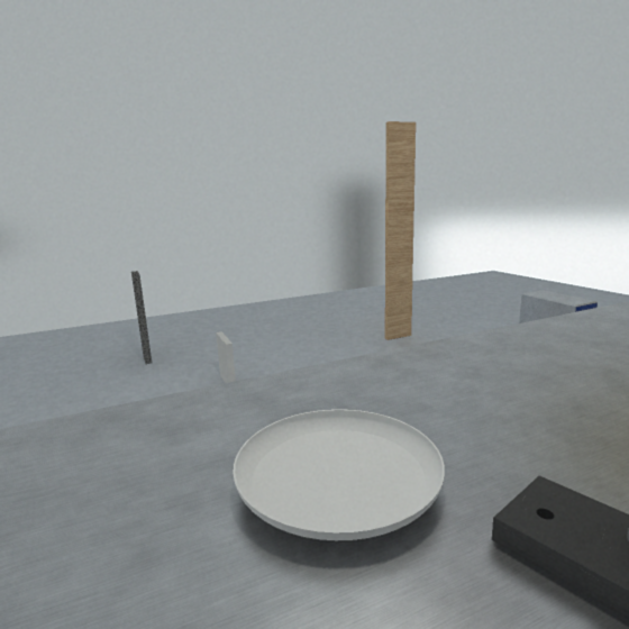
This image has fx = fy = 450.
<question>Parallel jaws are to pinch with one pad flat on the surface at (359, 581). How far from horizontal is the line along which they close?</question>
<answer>approx. 90 degrees</answer>
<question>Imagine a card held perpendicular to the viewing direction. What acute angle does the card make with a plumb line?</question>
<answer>approx. 15 degrees</answer>
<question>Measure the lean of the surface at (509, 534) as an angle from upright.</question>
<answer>approx. 1 degree</answer>
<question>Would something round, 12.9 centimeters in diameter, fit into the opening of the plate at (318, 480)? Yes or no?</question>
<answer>yes</answer>
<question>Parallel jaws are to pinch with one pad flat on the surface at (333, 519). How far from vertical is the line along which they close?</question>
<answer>approx. 0 degrees</answer>
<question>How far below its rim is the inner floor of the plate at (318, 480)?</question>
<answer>approx. 1.8 centimeters</answer>
